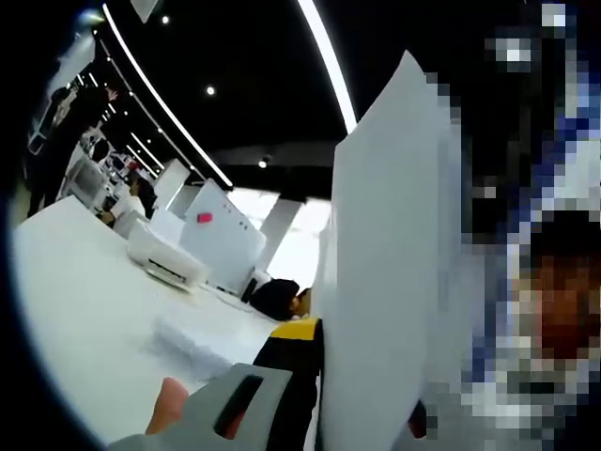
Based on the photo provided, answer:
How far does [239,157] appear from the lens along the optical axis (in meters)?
3.402

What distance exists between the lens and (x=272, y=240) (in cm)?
332.5

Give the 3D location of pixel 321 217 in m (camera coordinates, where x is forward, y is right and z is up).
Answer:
(3.302, 0.080, 0.163)

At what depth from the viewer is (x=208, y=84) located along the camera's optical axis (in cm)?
208.4

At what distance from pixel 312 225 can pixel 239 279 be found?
186.1cm

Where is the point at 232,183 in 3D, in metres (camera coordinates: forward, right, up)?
(4.494, -2.082, 1.075)

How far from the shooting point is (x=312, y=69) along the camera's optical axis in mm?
1631

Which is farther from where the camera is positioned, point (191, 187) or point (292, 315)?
point (191, 187)

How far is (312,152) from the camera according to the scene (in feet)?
8.868

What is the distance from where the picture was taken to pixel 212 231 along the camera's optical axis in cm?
124.6

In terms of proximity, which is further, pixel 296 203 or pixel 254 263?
pixel 296 203

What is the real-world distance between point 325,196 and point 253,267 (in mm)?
2096

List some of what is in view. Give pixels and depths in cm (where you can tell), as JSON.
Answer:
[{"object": "white table", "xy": [84, 310]}, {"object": "whiteboard", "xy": [223, 235], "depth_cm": 133.8}, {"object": "large white sheet", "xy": [390, 282]}, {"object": "white printer", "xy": [167, 257], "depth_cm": 68.0}]

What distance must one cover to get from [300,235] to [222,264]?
6.283 ft

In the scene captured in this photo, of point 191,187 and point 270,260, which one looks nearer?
point 270,260

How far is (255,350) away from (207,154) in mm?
4245

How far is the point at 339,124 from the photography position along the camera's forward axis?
2147mm

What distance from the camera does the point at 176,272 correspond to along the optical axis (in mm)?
746
